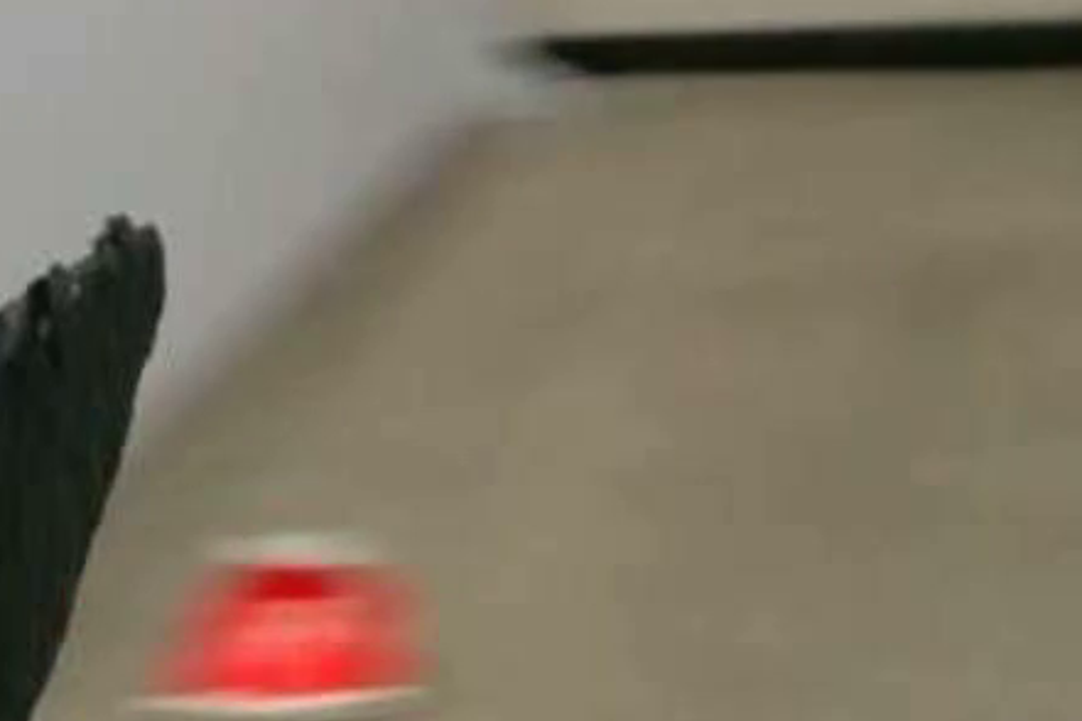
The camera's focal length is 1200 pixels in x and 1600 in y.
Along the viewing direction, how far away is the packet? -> Around 34.6 inches
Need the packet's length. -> Around 7.3 inches
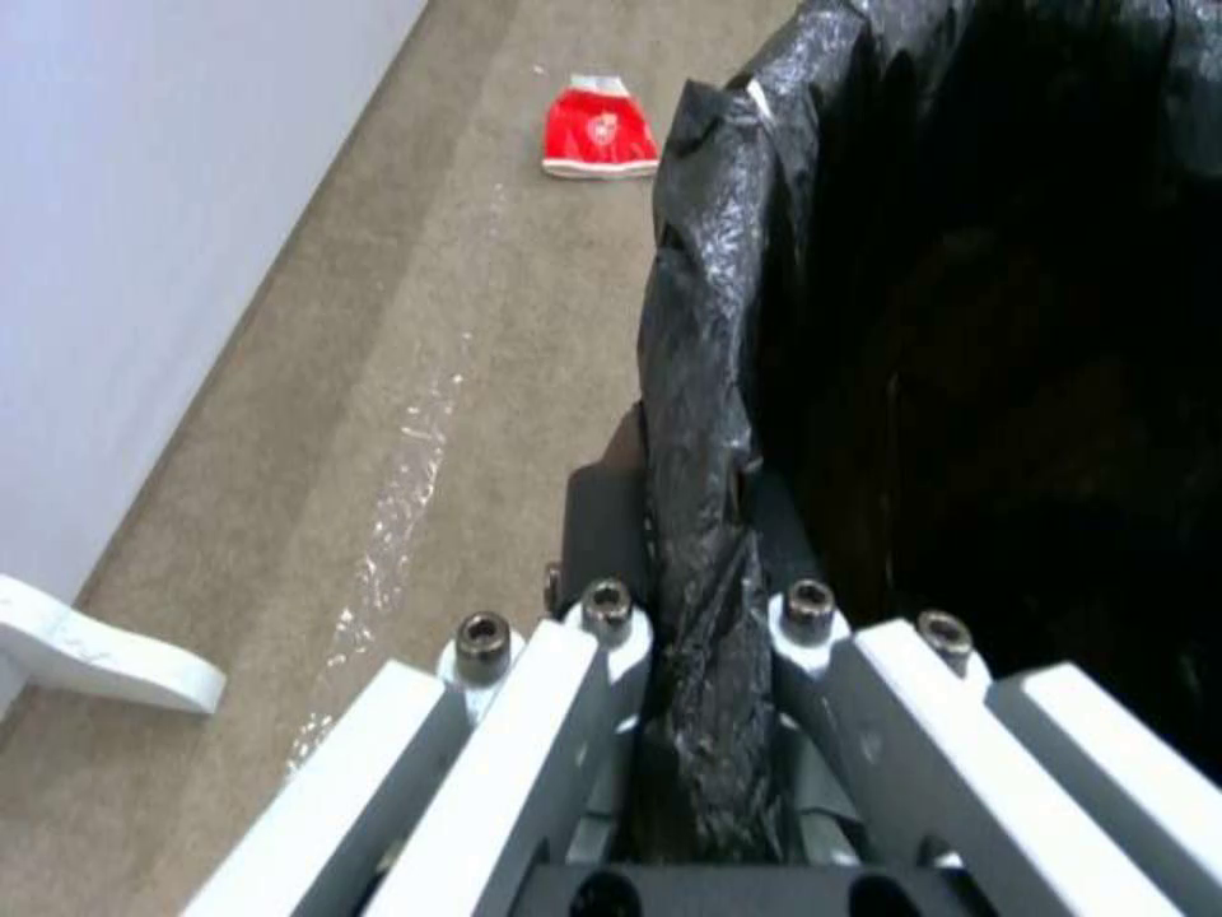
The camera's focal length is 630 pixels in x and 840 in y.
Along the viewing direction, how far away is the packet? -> Around 34.3 inches
